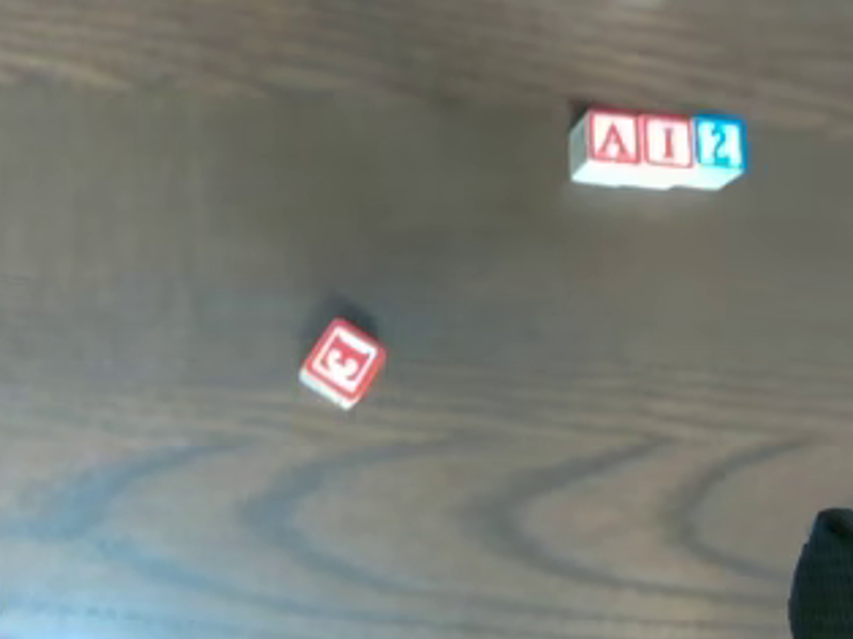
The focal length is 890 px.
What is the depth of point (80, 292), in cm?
43.3
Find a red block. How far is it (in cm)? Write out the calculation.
Position in the image: (343, 363)
Edge pixels: (323, 394), (362, 335)
Apparent size = sqrt((362 - 323)**2 + (394 - 335)**2) = 71 px
True size ~ 3.3 cm
Depth = focal length * true size / apparent size = 890 * 3.3 / 71 = 41.4 cm
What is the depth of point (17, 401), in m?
0.415
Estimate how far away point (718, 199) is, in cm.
50.4
